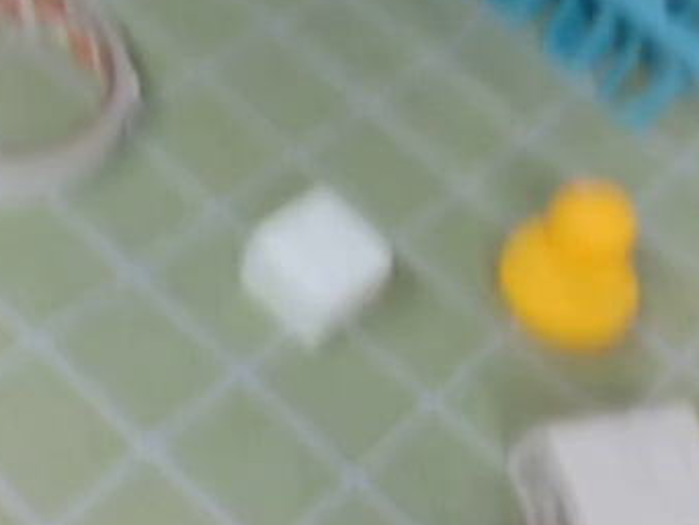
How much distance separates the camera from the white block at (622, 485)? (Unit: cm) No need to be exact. 37 centimeters
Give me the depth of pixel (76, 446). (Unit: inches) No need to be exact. 14 inches
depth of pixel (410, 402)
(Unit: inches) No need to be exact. 16 inches
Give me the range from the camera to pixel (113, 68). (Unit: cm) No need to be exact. 42 centimeters
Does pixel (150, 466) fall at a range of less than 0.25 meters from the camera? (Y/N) N
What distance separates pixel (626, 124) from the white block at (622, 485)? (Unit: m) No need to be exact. 0.18 meters
